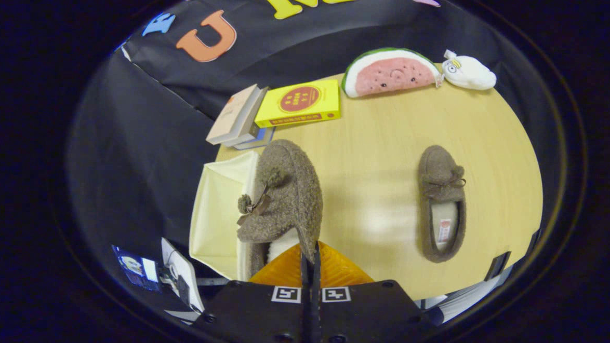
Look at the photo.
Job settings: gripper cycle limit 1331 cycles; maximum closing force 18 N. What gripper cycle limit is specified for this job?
The specified gripper cycle limit is 1331 cycles.

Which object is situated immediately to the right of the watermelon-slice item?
A small white plush toy is next to it on the right.

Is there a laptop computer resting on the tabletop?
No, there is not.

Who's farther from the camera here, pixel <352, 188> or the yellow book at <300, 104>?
The yellow book at <300, 104>

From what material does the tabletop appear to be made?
Light-coloured wood.

